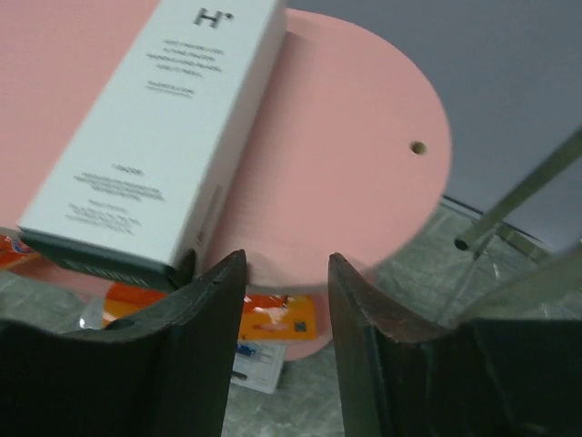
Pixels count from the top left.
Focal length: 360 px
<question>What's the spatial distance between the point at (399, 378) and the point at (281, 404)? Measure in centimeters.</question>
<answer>45.2 cm</answer>
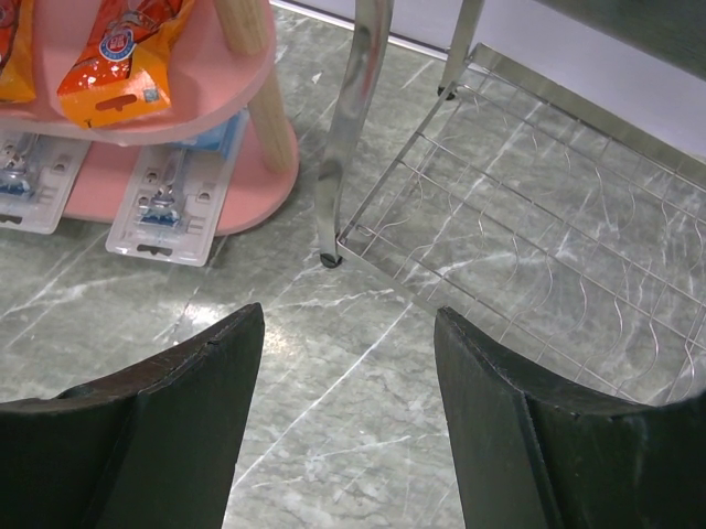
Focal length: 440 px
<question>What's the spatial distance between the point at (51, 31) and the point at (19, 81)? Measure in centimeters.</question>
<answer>5.8 cm</answer>
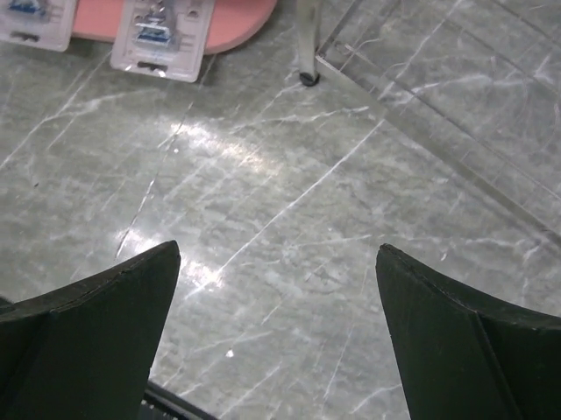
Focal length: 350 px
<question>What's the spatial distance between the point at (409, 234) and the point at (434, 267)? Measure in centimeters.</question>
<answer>4.5 cm</answer>
